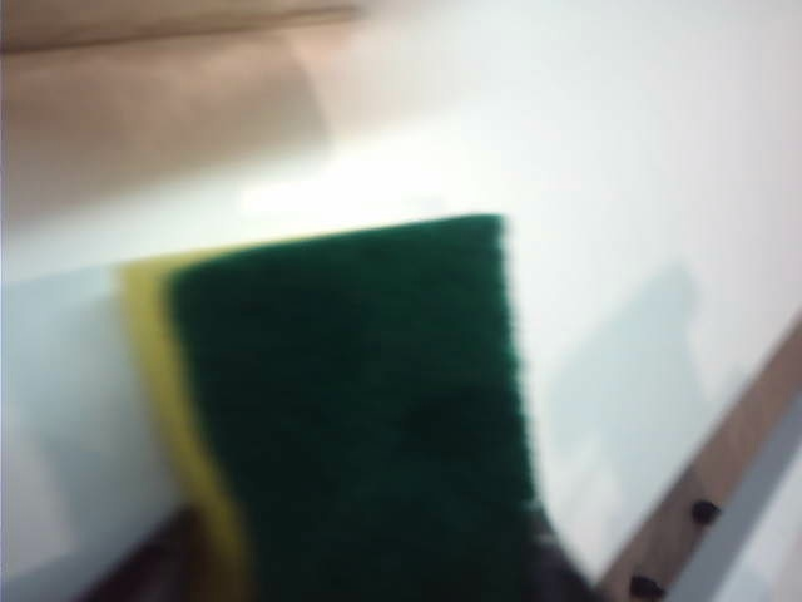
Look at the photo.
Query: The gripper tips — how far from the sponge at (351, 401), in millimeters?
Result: 21 mm.
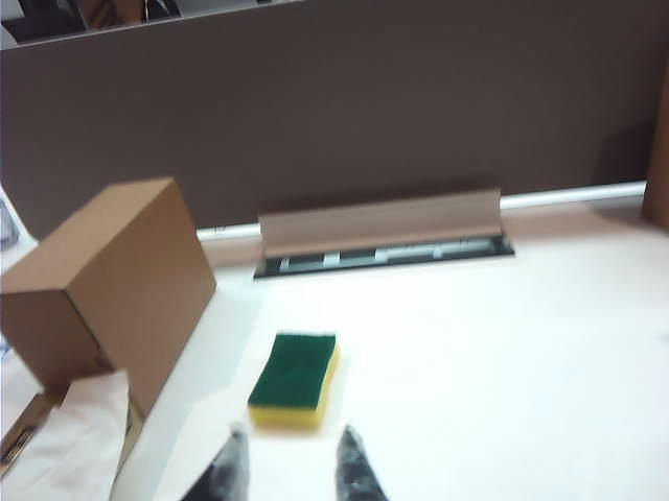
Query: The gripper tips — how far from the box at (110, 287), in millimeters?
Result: 417 mm.
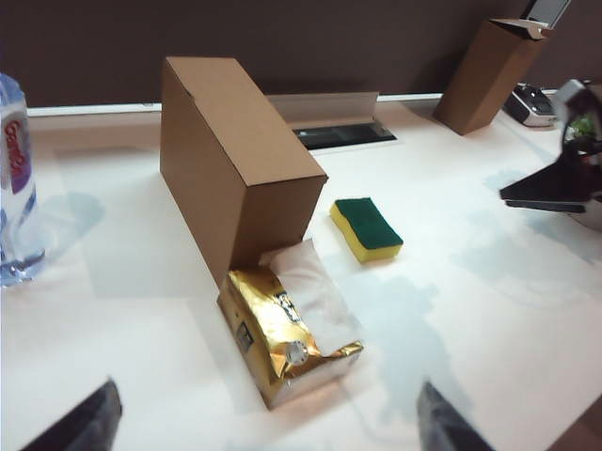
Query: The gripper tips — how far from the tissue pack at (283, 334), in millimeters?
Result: 326 mm.
